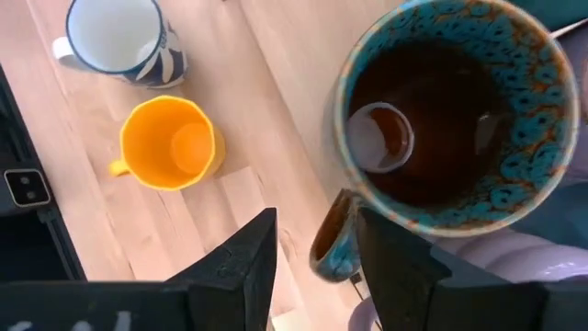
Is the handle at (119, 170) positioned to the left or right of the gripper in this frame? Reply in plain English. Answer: In this image, the handle at (119, 170) sits on the gripper's left.
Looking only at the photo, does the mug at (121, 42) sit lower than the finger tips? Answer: No.
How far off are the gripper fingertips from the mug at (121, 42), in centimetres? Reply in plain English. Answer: The gap between the jaw tips and the mug at (121, 42) is about 27.4 cm.
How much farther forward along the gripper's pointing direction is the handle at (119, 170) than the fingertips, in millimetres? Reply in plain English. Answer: In the gripper's forward direction, the gap from the tips to the handle at (119, 170) measures 178 mm.
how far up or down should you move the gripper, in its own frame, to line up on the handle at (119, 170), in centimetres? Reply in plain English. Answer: The up/down move of the end effector in its own frame that lines it up with the handle at (119, 170) is 5.0 cm down.
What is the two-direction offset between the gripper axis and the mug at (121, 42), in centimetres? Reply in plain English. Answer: To line the gripper up with the mug at (121, 42) in its own frame, it should move 17.0 cm left and 6.9 cm up.
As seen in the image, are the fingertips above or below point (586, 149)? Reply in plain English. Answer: The fingertips appear below point (586, 149) in the image.
